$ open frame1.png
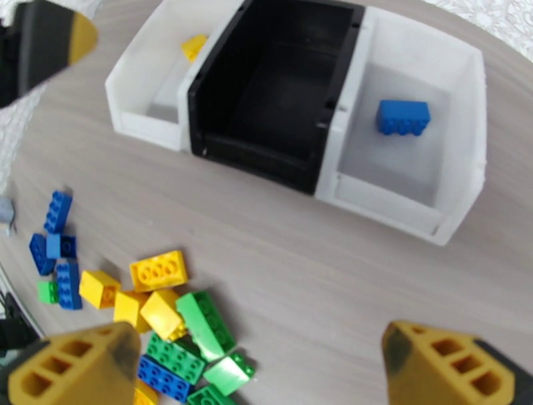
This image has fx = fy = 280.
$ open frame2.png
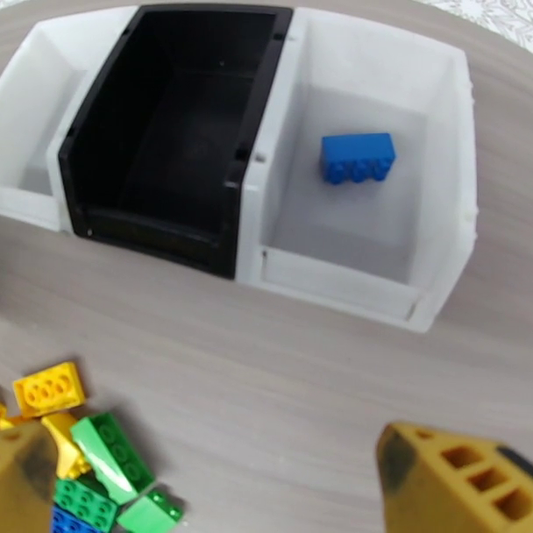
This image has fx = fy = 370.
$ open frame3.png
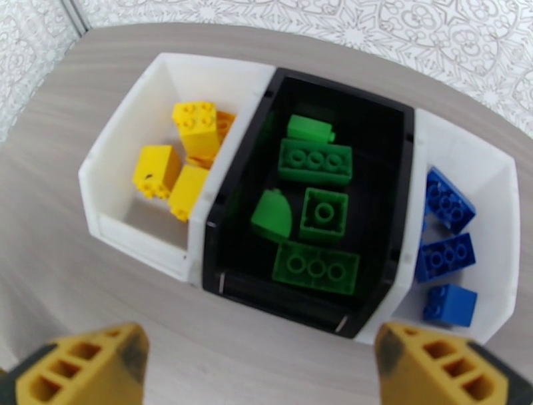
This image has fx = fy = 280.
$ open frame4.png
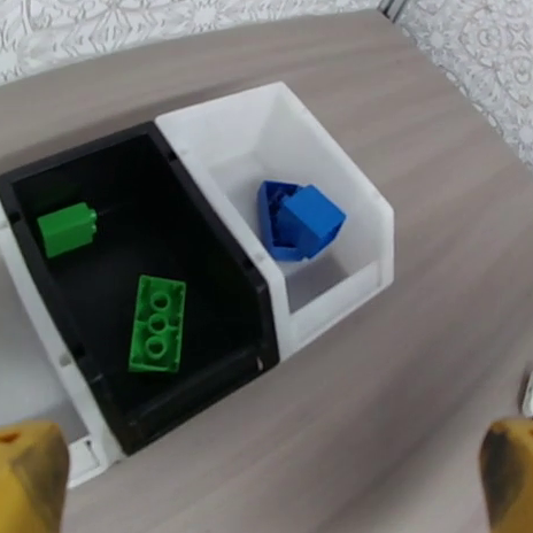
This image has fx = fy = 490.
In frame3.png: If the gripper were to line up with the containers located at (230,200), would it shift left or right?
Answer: Left.
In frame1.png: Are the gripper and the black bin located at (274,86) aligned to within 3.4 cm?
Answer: nope
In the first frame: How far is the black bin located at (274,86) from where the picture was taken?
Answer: I'd say 27.9 cm.
